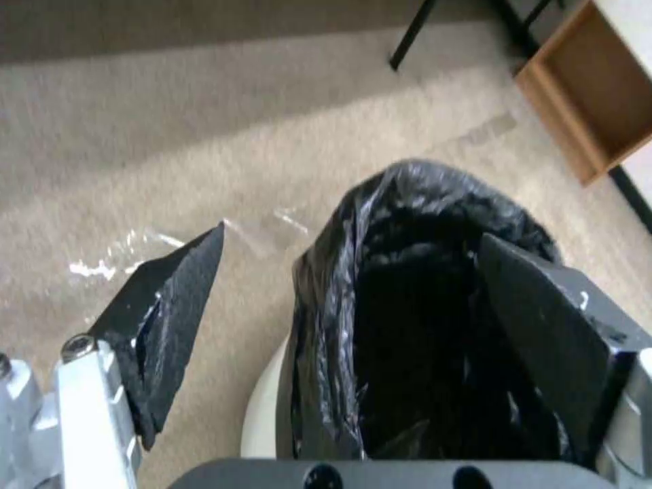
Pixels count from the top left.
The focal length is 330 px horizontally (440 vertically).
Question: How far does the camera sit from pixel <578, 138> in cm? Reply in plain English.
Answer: The estimated depth of pixel <578, 138> from the camera is 118.8cm.

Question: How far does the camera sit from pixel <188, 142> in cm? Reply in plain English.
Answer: The estimated depth of pixel <188, 142> from the camera is 49.6cm.

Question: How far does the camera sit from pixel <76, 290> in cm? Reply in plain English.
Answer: The estimated depth of pixel <76, 290> from the camera is 36.2cm.

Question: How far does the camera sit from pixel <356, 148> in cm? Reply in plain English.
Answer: The estimated depth of pixel <356, 148> from the camera is 67.8cm.

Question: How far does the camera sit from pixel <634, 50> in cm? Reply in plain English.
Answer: The estimated depth of pixel <634, 50> from the camera is 102.1cm.

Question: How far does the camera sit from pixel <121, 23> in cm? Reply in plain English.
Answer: The estimated depth of pixel <121, 23> from the camera is 51.4cm.

